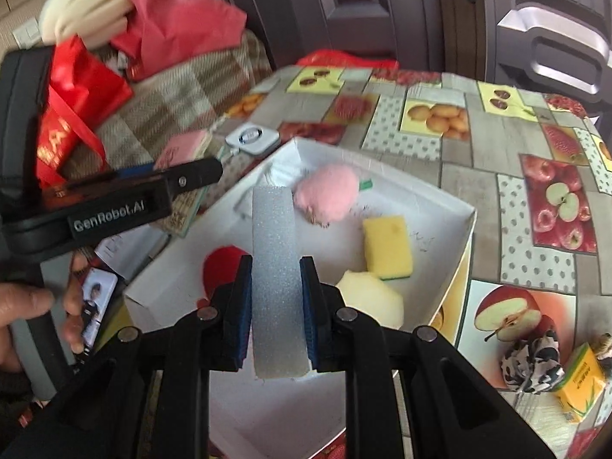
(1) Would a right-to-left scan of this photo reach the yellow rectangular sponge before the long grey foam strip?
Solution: yes
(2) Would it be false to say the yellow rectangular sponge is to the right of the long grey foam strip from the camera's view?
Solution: no
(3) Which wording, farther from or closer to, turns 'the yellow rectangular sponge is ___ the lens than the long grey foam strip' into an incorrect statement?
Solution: closer to
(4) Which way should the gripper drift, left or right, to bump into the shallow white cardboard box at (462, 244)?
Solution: right
